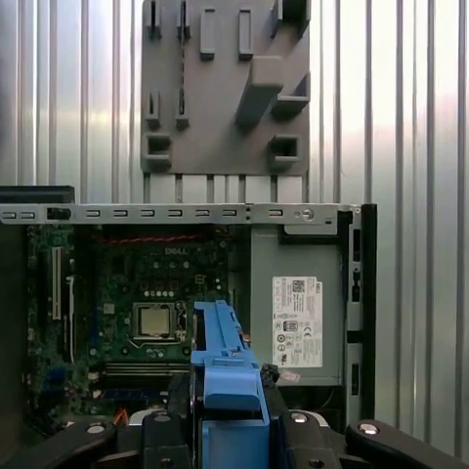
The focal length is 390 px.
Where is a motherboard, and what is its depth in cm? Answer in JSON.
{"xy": [113, 292], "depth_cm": 46.8}
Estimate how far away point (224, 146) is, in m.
0.477
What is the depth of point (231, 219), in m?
0.314
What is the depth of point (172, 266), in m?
0.462
